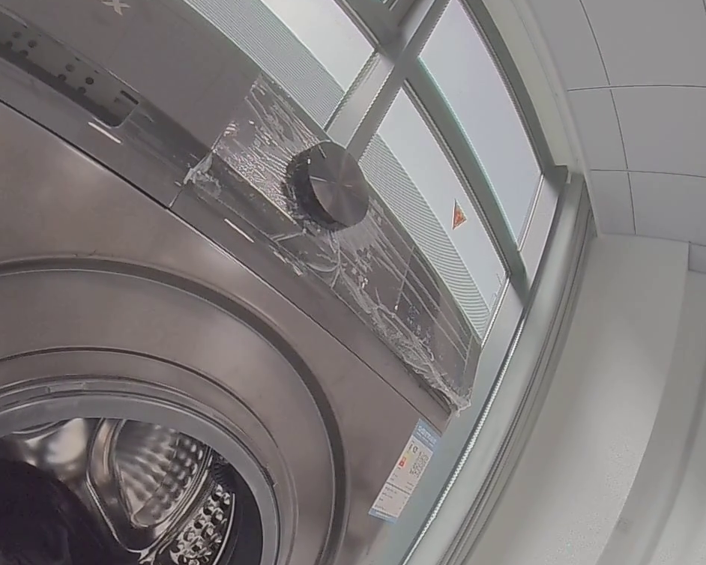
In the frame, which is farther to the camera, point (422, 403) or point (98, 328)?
point (422, 403)

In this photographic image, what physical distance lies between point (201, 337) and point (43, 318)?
96mm

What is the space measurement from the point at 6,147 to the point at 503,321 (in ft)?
7.95

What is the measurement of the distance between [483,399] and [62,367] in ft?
7.16

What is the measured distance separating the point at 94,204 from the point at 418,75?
1666mm

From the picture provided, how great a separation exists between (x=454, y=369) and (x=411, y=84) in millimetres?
1481

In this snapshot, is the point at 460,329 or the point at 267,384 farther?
the point at 460,329

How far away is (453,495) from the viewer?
189.2 centimetres

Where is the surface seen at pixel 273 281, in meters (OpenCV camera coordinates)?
(-0.050, -0.002, 0.252)

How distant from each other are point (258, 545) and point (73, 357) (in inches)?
8.56

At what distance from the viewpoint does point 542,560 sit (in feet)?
5.99

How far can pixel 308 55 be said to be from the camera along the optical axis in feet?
4.26

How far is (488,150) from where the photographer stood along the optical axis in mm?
2084

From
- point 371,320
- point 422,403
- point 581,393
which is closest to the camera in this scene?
point 371,320

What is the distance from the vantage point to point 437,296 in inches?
15.32

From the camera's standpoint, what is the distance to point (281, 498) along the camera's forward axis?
27.5 centimetres

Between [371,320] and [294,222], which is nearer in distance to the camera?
[294,222]

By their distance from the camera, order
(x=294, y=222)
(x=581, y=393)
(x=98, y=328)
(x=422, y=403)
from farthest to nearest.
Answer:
(x=581, y=393)
(x=422, y=403)
(x=294, y=222)
(x=98, y=328)

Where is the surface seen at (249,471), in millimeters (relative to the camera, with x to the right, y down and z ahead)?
(-71, 134, 249)

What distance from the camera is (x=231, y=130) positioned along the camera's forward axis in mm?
223

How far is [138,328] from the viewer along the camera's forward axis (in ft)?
0.65

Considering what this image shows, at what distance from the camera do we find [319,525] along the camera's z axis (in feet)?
1.02

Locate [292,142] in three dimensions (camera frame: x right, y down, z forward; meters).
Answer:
(-0.036, -0.093, 0.260)
